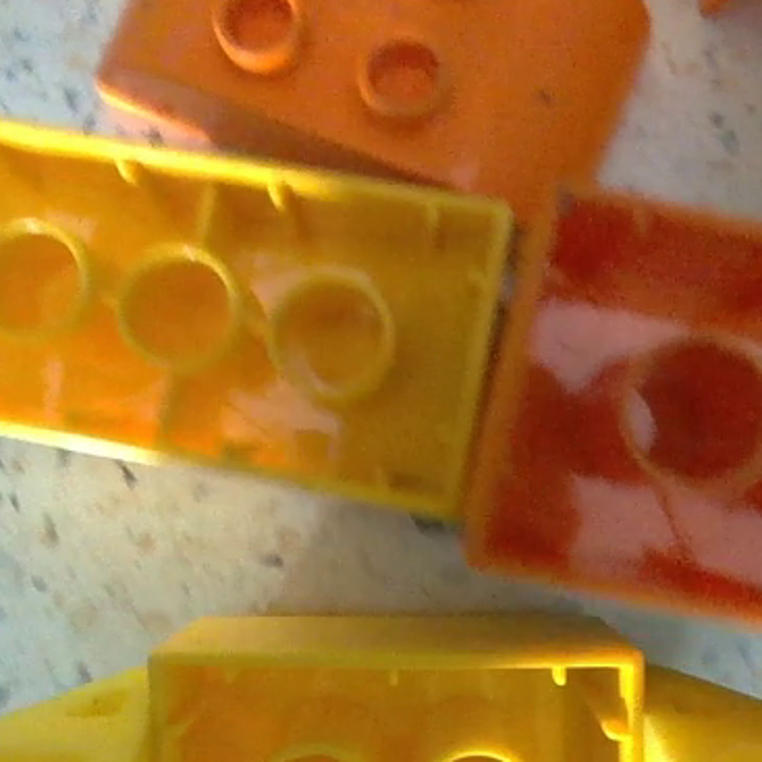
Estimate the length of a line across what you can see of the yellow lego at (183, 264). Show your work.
Actual size ≈ 3.1 cm
Edge pixels: (148, 458), (203, 156)
Apparent size = sqrt((203 - 148)^2 + (458 - 156)^2) = 307 px
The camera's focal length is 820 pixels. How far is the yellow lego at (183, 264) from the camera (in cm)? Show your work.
Depth = focal length * actual size / apparent size = 820 * 3.1 / 307 = 8.3 cm
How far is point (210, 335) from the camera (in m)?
0.083
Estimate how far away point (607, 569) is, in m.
0.064
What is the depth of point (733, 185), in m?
0.103
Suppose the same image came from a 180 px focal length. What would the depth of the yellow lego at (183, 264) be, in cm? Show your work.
Depth = focal length * actual size / apparent size = 180 * 3.1 / 307 = 1.8 cm
